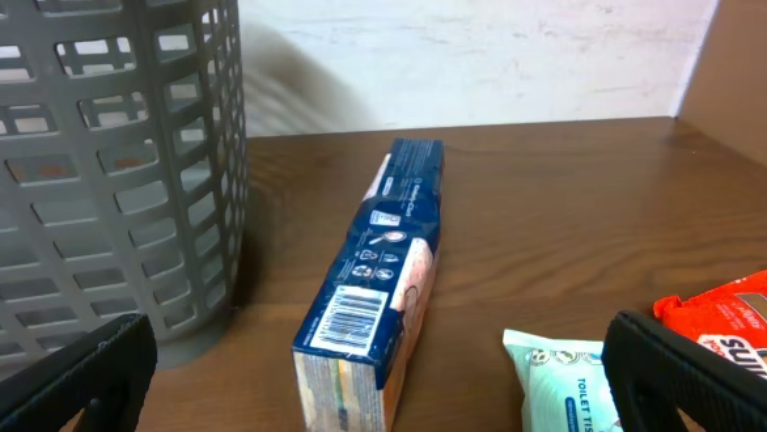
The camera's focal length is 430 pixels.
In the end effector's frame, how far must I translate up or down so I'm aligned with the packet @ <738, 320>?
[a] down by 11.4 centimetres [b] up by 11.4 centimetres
a
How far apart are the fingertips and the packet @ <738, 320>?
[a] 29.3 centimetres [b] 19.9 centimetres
a
